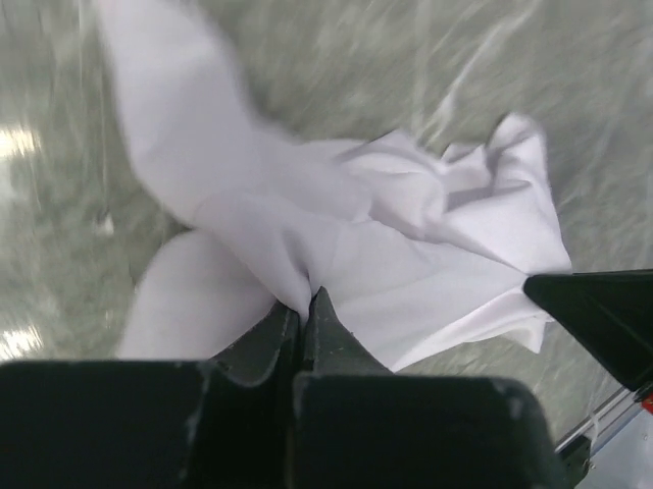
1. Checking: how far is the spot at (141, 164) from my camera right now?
7.6in
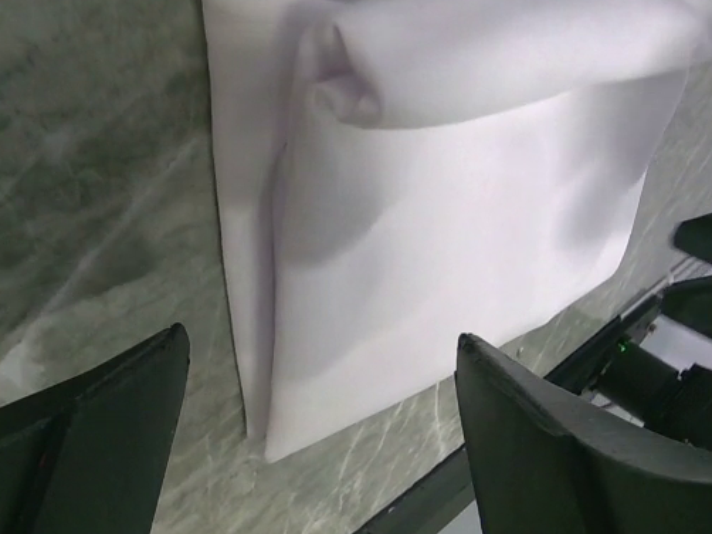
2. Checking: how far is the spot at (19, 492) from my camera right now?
2.8in
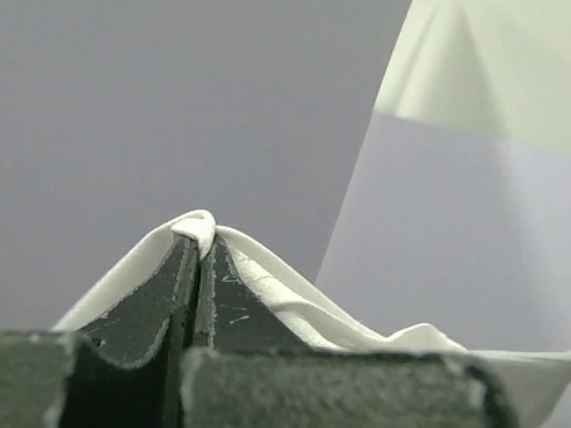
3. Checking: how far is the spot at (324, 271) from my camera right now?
44.5in
